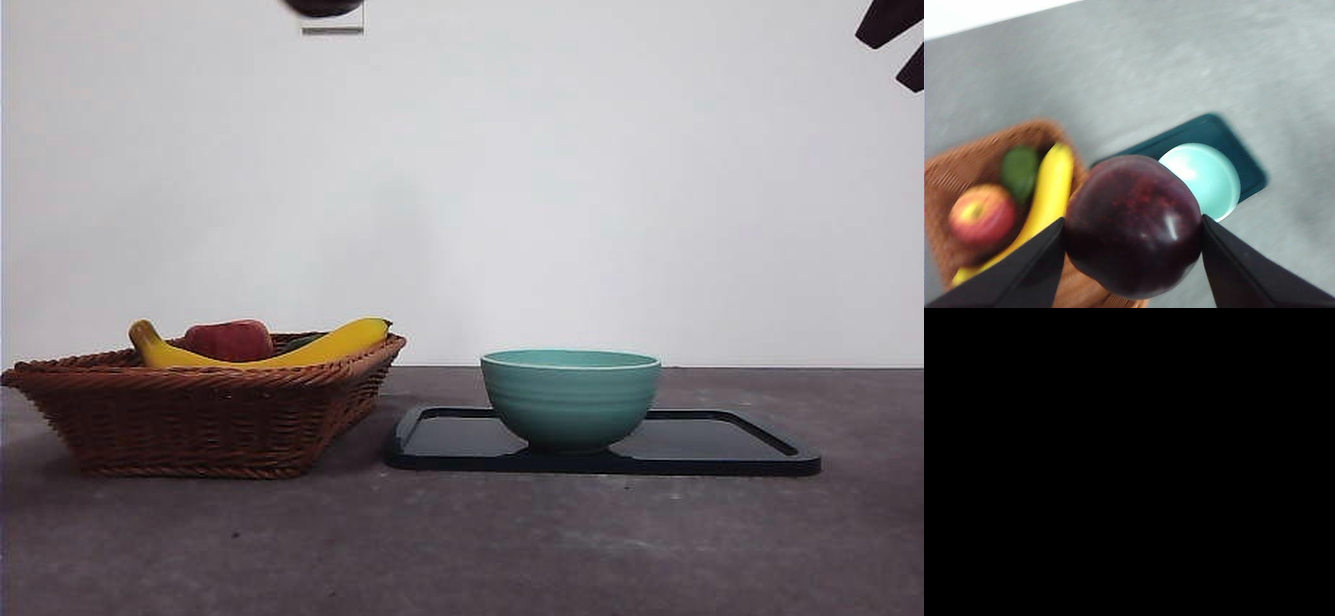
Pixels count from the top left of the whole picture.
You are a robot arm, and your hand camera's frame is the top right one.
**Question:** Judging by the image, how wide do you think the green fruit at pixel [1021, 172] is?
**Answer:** About 4.5 centimeters

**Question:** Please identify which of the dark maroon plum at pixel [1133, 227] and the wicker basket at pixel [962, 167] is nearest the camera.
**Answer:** The dark maroon plum

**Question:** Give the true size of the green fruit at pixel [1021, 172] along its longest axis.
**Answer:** About 7.4 centimeters

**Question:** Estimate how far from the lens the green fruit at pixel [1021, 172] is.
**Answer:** About 38.4 centimeters

